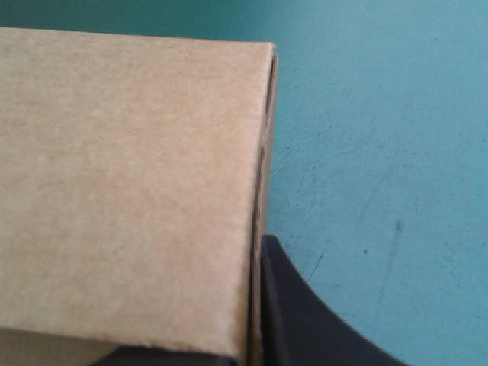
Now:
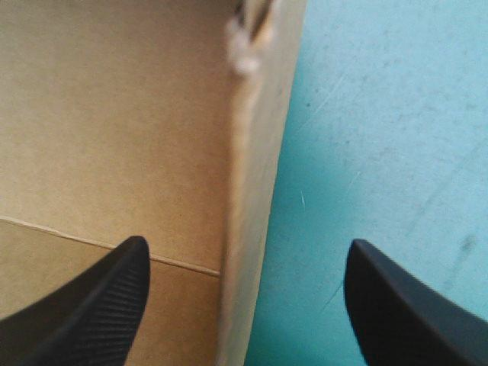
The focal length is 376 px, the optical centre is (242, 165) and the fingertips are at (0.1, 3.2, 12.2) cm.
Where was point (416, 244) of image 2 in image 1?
[366, 227]
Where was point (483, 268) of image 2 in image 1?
[412, 240]
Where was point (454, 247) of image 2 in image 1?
[391, 228]
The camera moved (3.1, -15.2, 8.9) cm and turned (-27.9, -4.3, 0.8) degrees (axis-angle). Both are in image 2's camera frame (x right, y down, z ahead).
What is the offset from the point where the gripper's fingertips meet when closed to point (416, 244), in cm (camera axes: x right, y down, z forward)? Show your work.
In image 1: (366, 227)
Lens distortion: small
Corrected for the turn = (366, 227) rotated by (27.9, 4.3, -0.8) degrees = (404, 36)
Shift in y = 36 − 244 = -208 px
Pixels from centre = 36 − 165 = -129 px
Depth = (focal length × move down − pixels from centre × move ahead) ÷ shift = (376 × (-15.2) − (-129) × 8.9) ÷ (-208) = (-5715.2 − (-1148.1)) ÷ (-208) = -4567.1 ÷ (-208) = 22.0 cm
Right of the camera = (x − centre x) × depth ÷ focal length = (416 − 242) × 22.0 ÷ 376 = 10.2 cm
Down from the camera = (y − centre y) × depth ÷ focal length = (244 − 165) × 22.0 ÷ 376 = 4.6 cm
From the fingertips = (right, down, depth) − fingertips = (10.2, 4.6, 22.0) − (0.1, 3.2, 12.2) = (10.1, 1.4, 9.8) cm
If I closed now, would that point be between the fingertips? no
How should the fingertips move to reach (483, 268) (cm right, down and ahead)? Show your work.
In image 1: (412, 240)
Lens distortion: small
Corrected for the turn = (412, 240) rotated by (27.9, 4.3, -0.8) degrees = (452, 49)
Shift in y = 49 − 268 = -219 px
Pixels from centre = 49 − 165 = -116 px
Depth = (focal length × move down − pixels from centre × move ahead) ÷ shift = (376 × (-15.2) − (-116) × 8.9) ÷ (-219) = (-5715.2 − (-1032.4)) ÷ (-219) = -4682.8 ÷ (-219) = 21.4 cm
Right of the camera = (x − centre x) × depth ÷ focal length = (483 − 242) × 21.4 ÷ 376 = 13.7 cm
Down from the camera = (y − centre y) × depth ÷ focal length = (268 − 165) × 21.4 ÷ 376 = 5.9 cm
From the fingertips = (right, down, depth) − fingertips = (13.7, 5.9, 21.4) − (0.1, 3.2, 12.2) = (13.6, 2.7, 9.2) cm
If I closed now, would that point be between the fingertips? no
